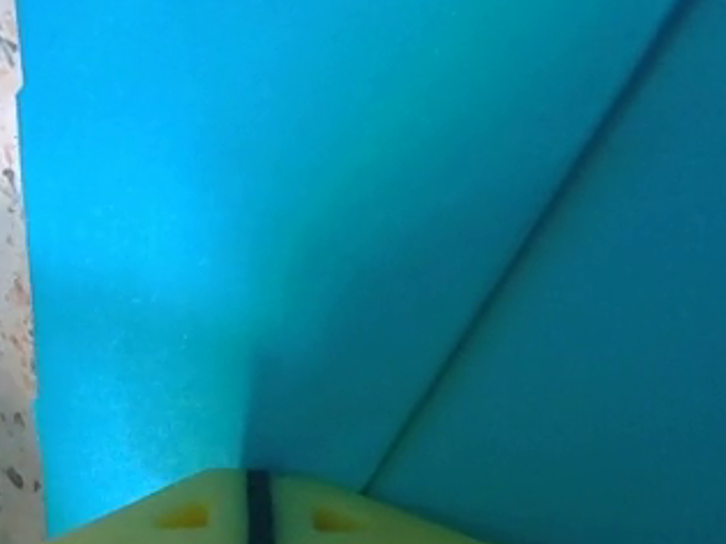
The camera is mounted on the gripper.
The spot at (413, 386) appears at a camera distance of 7.9 cm.
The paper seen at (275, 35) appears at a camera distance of 7.3 cm.
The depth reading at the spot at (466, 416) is 7.8 cm.
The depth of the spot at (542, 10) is 6.0 cm.
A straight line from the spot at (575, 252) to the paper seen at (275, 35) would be 2.9 cm long.
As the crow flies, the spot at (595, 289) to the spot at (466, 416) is 1.7 cm.
